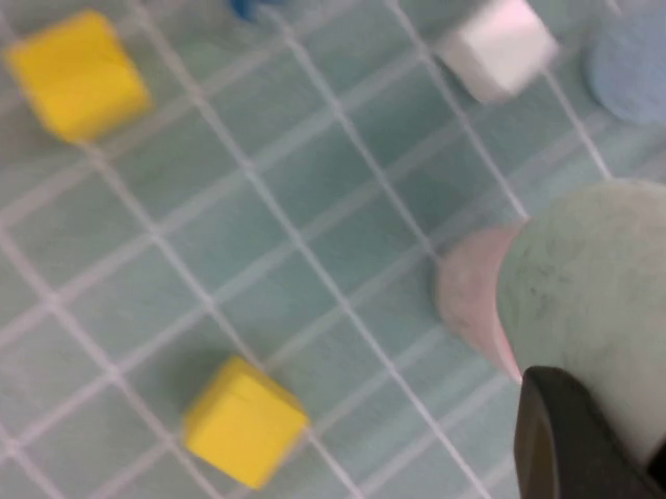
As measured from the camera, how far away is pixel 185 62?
29.1 cm

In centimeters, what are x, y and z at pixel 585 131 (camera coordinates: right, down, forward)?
(13.4, -6.8, 34.3)

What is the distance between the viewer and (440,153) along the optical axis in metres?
0.322

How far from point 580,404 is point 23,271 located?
0.245 m

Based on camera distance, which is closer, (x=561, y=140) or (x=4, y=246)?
(x=4, y=246)

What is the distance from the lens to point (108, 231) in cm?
28.2

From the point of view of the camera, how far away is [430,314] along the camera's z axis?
0.321 meters

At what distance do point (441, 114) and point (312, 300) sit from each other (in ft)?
0.378

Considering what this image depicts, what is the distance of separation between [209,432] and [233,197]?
10.7cm

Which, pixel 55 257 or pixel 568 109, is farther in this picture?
pixel 568 109

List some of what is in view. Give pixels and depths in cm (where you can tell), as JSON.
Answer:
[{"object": "green cup", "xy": [593, 303]}, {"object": "pink cup", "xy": [474, 295], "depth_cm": 25.9}]

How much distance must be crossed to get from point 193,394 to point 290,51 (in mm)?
168

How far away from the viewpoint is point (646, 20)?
1.113 ft

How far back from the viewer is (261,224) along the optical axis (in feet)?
0.981

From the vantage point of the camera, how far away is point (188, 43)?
29.2 centimetres

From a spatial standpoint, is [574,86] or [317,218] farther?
[574,86]

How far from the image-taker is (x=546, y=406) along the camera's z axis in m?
0.101

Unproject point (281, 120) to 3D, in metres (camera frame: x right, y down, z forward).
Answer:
(-0.026, -0.066, 0.302)
